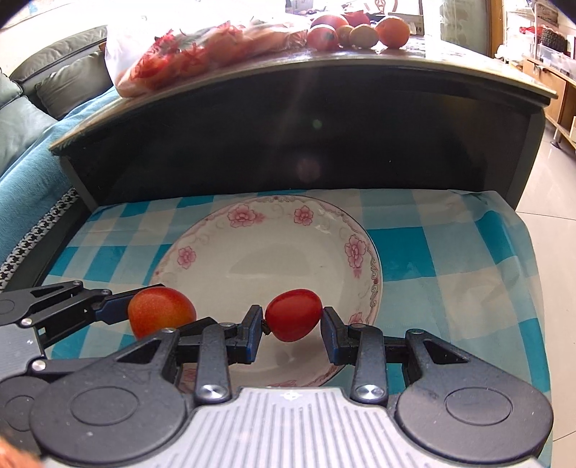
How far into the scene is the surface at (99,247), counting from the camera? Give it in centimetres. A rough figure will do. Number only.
29

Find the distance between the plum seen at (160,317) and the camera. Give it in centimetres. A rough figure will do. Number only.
12

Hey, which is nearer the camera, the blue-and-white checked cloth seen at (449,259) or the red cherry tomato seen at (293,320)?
red cherry tomato

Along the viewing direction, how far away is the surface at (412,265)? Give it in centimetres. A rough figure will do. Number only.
19

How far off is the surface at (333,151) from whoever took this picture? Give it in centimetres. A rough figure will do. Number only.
23

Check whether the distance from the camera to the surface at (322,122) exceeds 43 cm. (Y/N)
N

